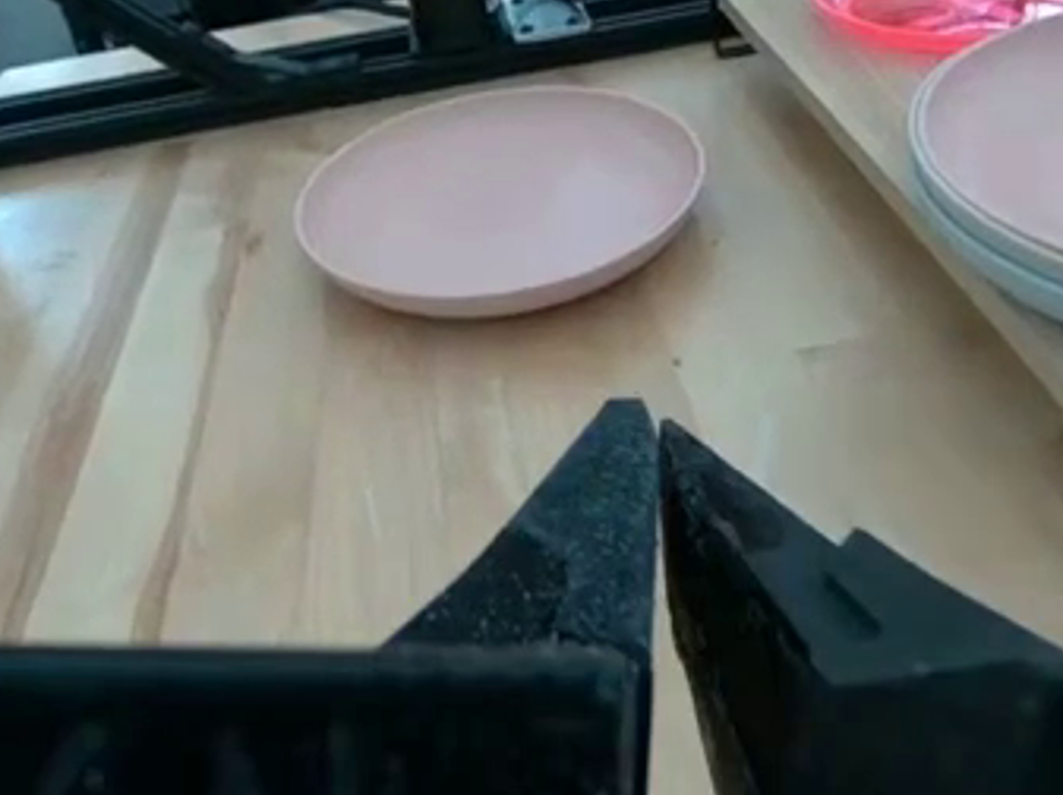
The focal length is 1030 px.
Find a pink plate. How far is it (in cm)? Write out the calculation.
Position in the image: (509, 197)
Edge pixels: (298, 203), (692, 203)
Size in pixels = 692 - 298 = 394 px
Physical size ≈ 18.7 cm
Depth = focal length · physical size / size in pixels = 1030 · 18.7 / 394 = 48.9 cm
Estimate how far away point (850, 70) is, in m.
0.485
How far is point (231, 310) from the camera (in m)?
0.466
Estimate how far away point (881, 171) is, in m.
0.407
